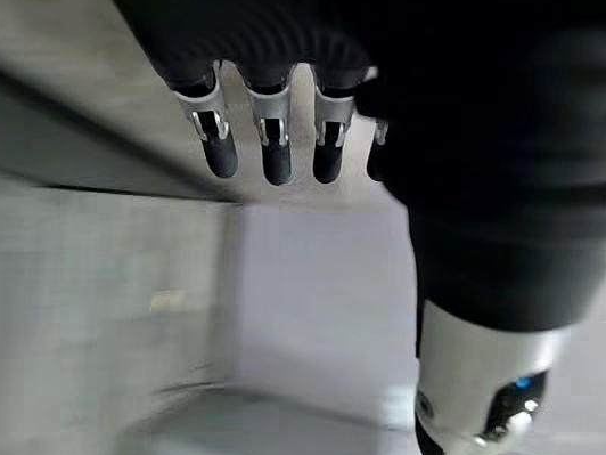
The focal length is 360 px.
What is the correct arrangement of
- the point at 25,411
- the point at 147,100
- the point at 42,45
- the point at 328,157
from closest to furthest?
the point at 328,157 → the point at 42,45 → the point at 147,100 → the point at 25,411

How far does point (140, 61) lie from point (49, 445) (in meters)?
1.077

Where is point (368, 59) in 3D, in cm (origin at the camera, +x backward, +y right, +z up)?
(-7.2, 1.3, 3.3)

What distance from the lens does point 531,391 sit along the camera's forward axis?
5.36 inches

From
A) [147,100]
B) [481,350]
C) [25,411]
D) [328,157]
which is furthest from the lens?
[25,411]

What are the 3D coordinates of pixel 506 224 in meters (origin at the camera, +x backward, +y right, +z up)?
(-0.065, 0.038, 0.001)

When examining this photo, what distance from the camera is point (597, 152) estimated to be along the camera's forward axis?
2.11 inches

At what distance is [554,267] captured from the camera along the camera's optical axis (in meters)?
0.067

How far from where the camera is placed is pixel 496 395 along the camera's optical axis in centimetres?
14.2

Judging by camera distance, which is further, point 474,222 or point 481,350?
point 481,350

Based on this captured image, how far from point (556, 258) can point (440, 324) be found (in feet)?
0.136

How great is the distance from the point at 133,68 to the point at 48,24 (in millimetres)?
43

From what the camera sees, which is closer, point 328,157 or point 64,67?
point 328,157

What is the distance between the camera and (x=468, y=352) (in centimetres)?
9.8

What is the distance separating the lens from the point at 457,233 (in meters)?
0.072

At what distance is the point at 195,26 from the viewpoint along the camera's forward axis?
0.356 feet

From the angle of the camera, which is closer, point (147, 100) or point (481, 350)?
point (481, 350)

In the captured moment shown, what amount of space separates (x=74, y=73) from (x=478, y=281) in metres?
0.268

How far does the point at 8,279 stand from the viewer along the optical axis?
826 millimetres

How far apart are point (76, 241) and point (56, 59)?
0.856 meters

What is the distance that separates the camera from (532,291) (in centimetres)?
7.2

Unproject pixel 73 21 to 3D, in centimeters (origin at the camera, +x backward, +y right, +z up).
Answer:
(-18.6, -11.0, 9.9)

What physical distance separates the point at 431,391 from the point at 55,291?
1002 mm
